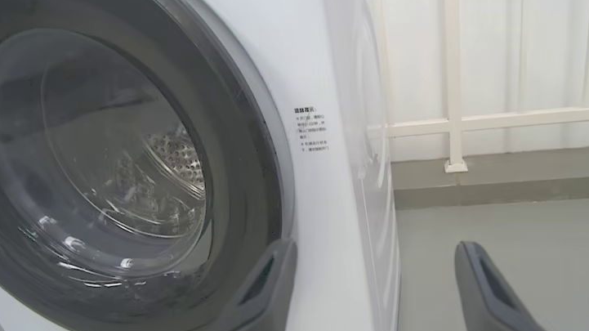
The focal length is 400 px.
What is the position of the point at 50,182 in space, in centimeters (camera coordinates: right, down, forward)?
(-31.7, 2.4, 58.3)

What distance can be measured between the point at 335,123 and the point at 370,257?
0.597ft

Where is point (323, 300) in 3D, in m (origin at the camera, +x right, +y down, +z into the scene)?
(0.034, 0.163, 0.484)

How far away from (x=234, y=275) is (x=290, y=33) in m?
0.257

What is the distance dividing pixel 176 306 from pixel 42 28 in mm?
334

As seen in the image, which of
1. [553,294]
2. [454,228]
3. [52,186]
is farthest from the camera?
[454,228]

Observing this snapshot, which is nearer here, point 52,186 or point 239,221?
point 239,221

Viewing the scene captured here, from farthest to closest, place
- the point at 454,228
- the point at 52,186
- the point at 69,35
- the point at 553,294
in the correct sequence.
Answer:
the point at 454,228 → the point at 553,294 → the point at 52,186 → the point at 69,35

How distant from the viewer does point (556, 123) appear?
106.0 centimetres

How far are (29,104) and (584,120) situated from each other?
1231 mm

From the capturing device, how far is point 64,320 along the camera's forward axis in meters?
0.567

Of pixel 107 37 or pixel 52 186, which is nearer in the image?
pixel 107 37

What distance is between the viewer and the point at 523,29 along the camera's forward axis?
3.393ft

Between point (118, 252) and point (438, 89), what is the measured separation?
94.2cm

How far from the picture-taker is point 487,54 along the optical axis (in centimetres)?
109.7

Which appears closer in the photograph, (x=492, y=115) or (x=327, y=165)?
(x=327, y=165)

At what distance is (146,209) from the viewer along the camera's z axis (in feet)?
1.918

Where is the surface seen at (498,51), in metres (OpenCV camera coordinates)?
(0.575, -0.324, 1.084)

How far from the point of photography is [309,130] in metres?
0.406

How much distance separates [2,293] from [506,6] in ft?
4.051

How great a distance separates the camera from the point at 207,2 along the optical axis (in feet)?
1.276

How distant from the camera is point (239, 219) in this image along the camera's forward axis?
1.380ft

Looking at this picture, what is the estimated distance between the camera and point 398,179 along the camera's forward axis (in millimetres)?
1183
